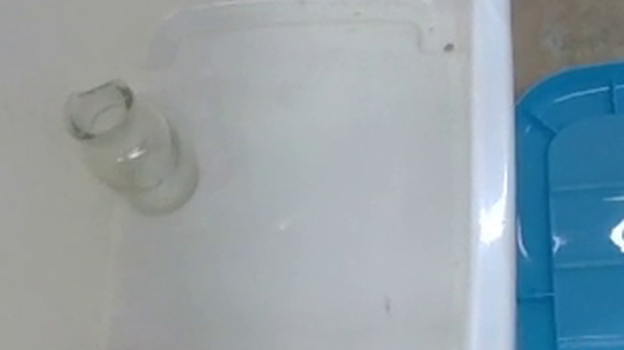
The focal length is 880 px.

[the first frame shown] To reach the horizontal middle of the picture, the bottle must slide right.
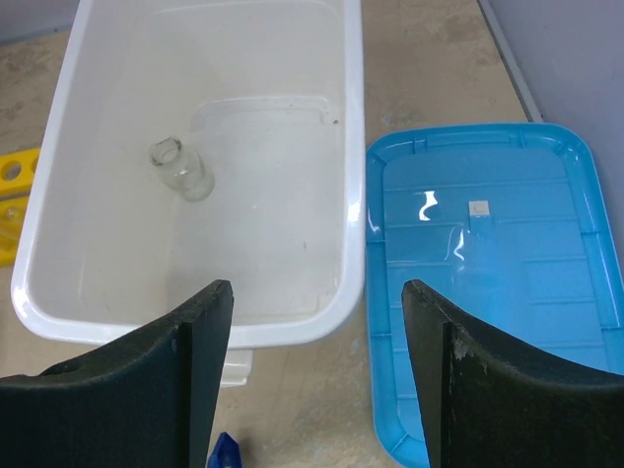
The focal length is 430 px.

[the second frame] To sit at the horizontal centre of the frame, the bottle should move right.
